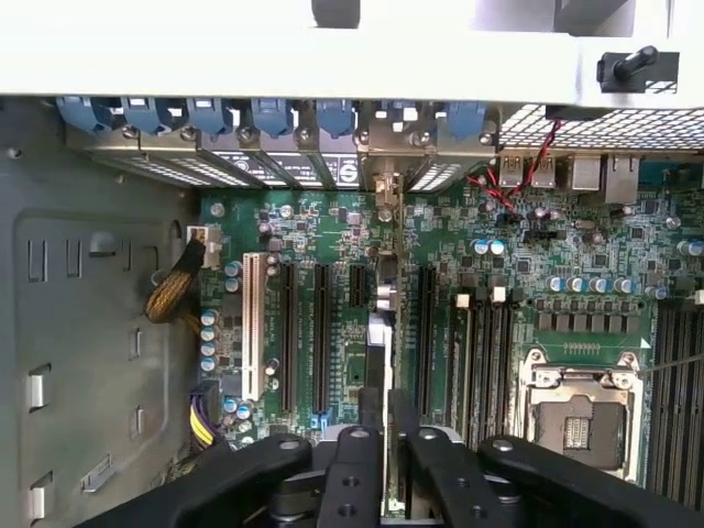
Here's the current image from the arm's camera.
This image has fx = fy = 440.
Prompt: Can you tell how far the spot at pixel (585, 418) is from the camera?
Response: Approximately 26.0 centimeters.

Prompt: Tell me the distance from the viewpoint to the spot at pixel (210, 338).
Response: Approximately 25.3 centimeters.

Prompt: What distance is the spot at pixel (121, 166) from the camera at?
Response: Approximately 17.9 centimeters.

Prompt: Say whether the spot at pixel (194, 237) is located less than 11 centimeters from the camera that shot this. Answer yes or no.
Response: No.

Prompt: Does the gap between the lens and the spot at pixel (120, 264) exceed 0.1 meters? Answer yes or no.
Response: Yes.

